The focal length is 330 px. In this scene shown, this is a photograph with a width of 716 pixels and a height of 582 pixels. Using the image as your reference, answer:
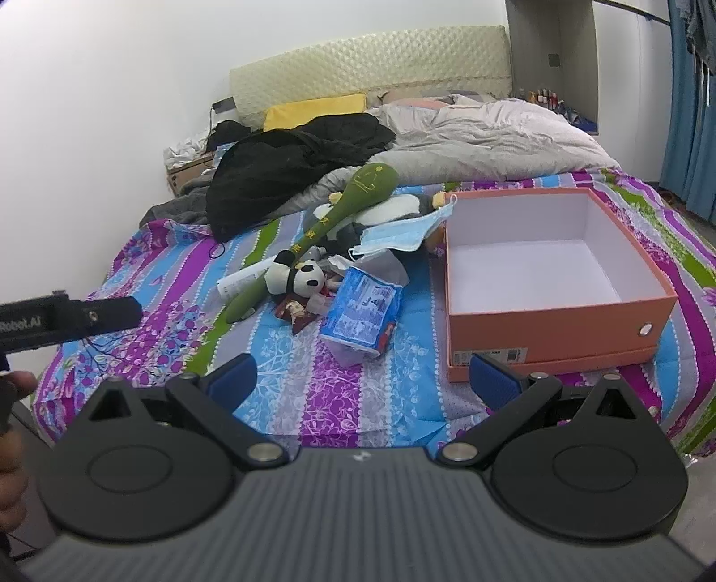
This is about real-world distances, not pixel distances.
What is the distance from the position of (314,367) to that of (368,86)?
6.192ft

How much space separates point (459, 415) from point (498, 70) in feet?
6.987

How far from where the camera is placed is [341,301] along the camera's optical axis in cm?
49.6

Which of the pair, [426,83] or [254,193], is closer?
[254,193]

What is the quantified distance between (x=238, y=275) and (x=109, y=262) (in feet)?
4.178

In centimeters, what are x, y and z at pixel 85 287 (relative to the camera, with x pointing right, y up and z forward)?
(-134.2, -5.2, 118.4)

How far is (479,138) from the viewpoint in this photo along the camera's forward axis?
999mm

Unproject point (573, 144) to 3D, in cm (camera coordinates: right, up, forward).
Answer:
(75.1, 47.3, 95.3)

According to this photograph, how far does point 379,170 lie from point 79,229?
1493 mm

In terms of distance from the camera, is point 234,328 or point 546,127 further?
point 546,127

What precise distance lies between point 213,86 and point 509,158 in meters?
2.055

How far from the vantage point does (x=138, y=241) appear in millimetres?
936

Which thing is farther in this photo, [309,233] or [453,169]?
[453,169]

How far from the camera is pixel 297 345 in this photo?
524 mm

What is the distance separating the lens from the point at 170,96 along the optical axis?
1.736 metres

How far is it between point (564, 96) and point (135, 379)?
8.516ft

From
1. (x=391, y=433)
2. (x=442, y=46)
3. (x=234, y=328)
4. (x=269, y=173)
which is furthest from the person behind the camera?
(x=442, y=46)

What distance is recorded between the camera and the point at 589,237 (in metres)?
0.553

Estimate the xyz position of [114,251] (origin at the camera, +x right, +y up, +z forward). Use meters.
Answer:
(-1.306, 0.133, 1.384)

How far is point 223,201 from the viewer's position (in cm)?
84.1

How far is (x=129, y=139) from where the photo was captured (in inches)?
56.97

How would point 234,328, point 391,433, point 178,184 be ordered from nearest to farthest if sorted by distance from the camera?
1. point 391,433
2. point 234,328
3. point 178,184

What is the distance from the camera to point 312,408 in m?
0.414
